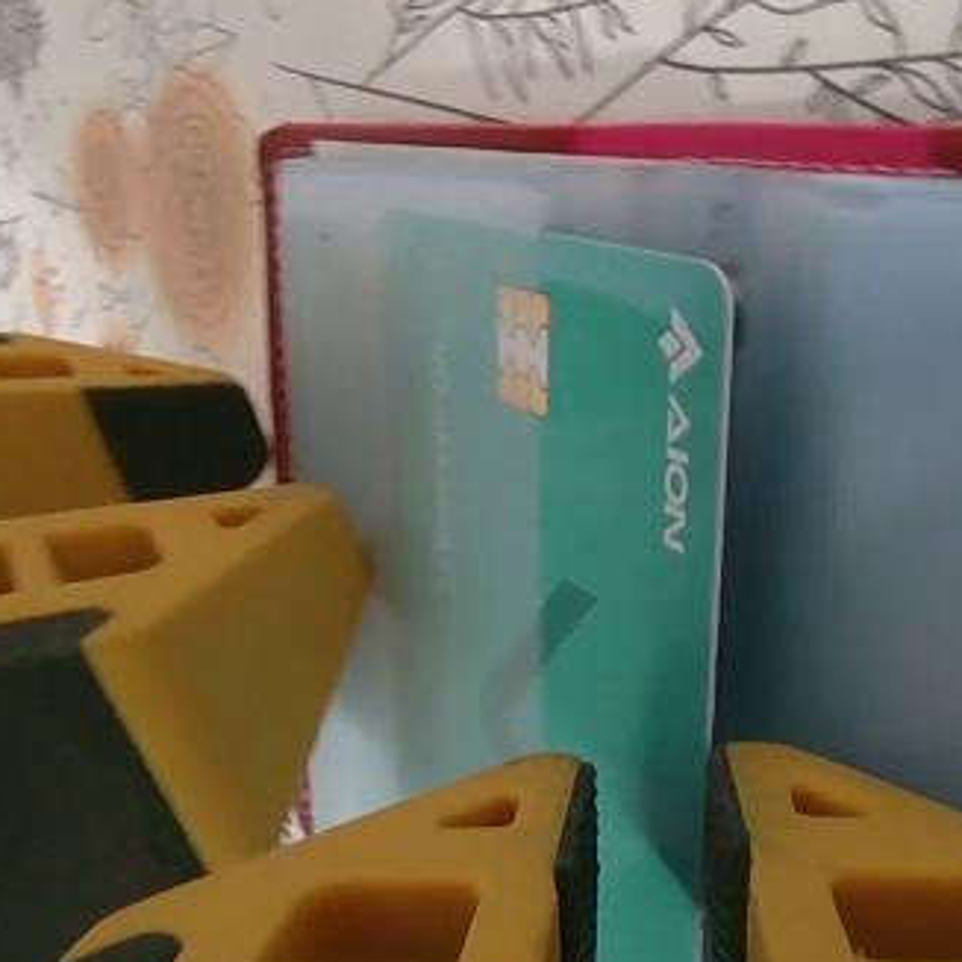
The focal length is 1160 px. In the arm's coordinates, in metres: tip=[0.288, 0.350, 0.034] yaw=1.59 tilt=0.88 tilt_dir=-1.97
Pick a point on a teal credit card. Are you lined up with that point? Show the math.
Teal credit card: at (548, 563)
Going straight down, the gripper lands at: (666, 802)
Gap right in the image ≈ -0.015 m
Gap up in the image ≈ 0.017 m
Image right, in the arm's axes = (cos(yaw), sin(yaw)) = (cos(1.59), sin(1.59)) = (-0.019, 1.000)
Image up, in the arm's axes = (-sin(yaw), cos(yaw)) = (-1.000, -0.019)
Move = gap right × image right + gap up × image up = -0.015 × (-0.019, 1.000) + 0.017 × (-1.000, -0.019) = (-0.017, -0.015) m
New position = tip + move = (0.288, 0.350) + (-0.017, -0.015) = (0.271, 0.335) m
Length of the move = √((-0.017)² + (-0.015)²) = 0.023 m
Lined up (within 0.02 m)? 0.023 ≥ 0.02, so no
